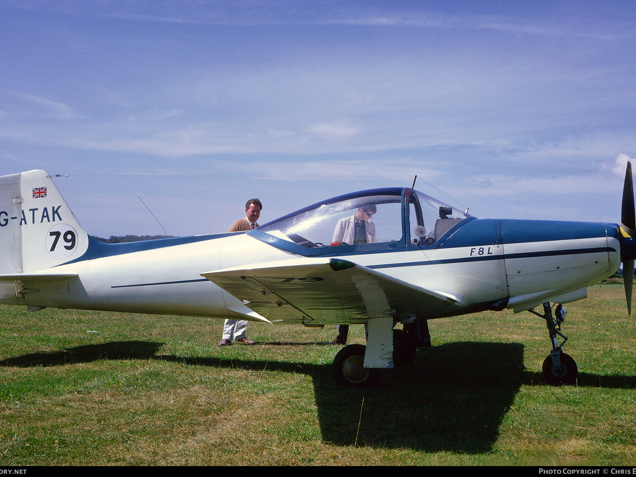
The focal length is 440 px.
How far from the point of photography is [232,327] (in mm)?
7265

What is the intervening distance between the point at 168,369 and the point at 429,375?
10.7 ft

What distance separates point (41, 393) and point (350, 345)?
322 centimetres

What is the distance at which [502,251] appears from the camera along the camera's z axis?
475 cm

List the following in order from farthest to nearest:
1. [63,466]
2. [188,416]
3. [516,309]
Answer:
[516,309], [188,416], [63,466]

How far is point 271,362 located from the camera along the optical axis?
600 centimetres

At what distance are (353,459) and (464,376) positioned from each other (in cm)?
266

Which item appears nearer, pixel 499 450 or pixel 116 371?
pixel 499 450

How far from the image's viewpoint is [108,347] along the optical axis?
681 cm

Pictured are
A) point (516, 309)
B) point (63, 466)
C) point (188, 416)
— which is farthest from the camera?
point (516, 309)

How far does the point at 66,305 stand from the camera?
19.7ft

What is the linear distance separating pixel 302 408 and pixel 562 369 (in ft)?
9.67

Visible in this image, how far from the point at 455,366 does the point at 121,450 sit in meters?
4.22

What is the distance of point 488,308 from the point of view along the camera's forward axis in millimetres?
4922

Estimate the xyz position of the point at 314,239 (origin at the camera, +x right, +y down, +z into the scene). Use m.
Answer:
(-0.04, 0.01, 5.02)

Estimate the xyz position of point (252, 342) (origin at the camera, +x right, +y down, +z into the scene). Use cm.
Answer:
(-110, 174, 742)

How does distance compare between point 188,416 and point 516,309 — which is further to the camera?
point 516,309

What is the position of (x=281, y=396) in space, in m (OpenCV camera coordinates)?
(-0.38, 1.63, 4.59)

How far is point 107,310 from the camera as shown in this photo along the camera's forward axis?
5.91 metres

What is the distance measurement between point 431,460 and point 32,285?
5.62 meters

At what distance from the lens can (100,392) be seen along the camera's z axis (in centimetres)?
456

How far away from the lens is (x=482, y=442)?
3.41 metres

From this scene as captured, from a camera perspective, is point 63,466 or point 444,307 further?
point 444,307
